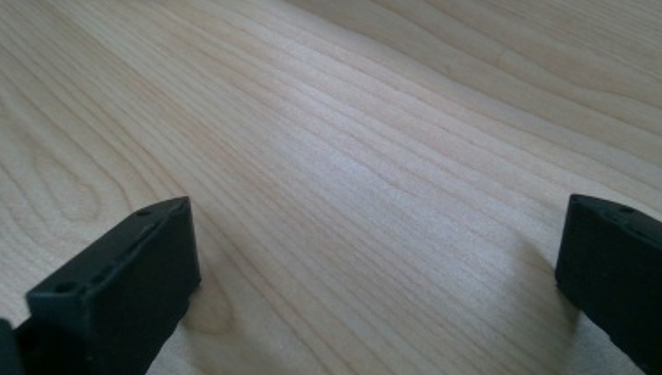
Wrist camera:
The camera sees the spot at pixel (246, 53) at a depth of 13.2 centimeters.
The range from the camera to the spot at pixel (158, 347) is 6.9 centimeters.
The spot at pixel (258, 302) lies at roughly 9.6 centimeters from the camera.
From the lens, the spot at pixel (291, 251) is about 10.1 centimeters away.
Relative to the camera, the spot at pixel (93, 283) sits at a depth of 5.5 centimeters.
